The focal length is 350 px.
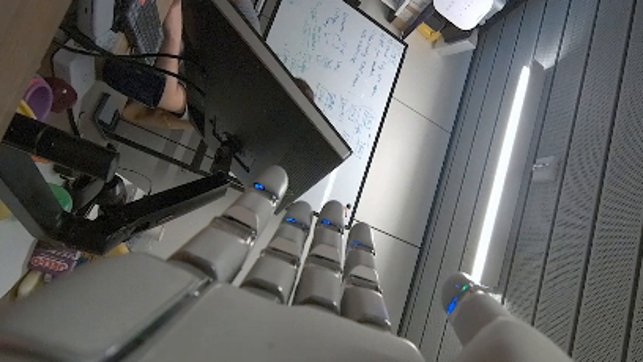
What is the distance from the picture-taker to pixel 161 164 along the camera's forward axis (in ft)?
6.903

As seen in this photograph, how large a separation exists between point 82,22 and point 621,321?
5.322 ft

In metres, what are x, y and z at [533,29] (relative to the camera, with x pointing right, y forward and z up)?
(1.410, 2.208, 0.933)

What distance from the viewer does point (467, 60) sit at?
2.794 metres

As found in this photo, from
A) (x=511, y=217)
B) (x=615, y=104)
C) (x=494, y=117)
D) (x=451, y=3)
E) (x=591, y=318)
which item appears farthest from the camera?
(x=494, y=117)

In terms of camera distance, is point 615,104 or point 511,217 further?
point 511,217

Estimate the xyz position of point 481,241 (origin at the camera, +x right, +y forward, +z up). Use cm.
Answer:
(85.0, 170.8, -29.5)

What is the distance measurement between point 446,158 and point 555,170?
1.038 metres

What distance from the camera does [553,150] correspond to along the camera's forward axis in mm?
1645

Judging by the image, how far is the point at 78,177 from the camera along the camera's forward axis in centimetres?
92.3

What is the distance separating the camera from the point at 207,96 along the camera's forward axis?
84.3cm

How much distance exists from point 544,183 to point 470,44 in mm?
1378

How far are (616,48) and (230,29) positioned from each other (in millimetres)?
1845

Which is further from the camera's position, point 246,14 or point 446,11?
point 446,11

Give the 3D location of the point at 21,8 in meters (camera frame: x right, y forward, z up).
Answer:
(-0.229, 0.342, 0.121)

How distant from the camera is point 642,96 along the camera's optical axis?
4.300 ft

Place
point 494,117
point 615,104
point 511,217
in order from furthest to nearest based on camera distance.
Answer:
1. point 494,117
2. point 511,217
3. point 615,104

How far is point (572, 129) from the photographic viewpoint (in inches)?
62.52

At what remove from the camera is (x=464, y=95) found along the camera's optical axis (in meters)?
2.719

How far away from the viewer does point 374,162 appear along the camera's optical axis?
8.116ft

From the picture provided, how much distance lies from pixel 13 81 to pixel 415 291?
7.543 feet

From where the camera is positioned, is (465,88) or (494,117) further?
(465,88)

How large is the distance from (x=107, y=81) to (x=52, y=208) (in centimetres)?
42.9
